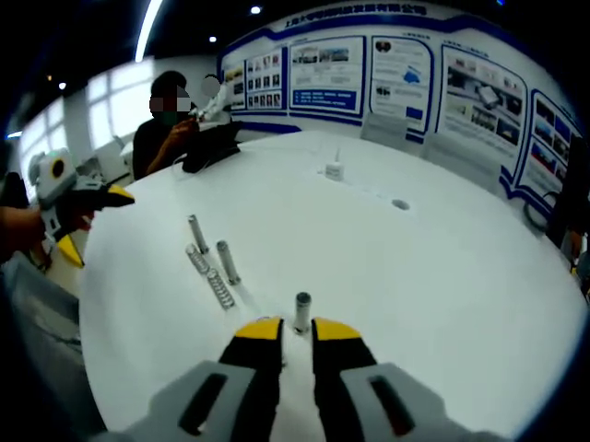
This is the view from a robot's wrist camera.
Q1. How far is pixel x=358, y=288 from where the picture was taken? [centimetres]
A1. 20.6 cm

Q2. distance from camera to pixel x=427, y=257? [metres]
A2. 0.242 m

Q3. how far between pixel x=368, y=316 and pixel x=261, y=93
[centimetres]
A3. 356.0 cm

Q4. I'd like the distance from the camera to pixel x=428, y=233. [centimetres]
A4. 28.8 cm

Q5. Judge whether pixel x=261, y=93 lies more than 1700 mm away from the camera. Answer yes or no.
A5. Yes

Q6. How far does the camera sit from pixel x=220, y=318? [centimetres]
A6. 17.2 cm

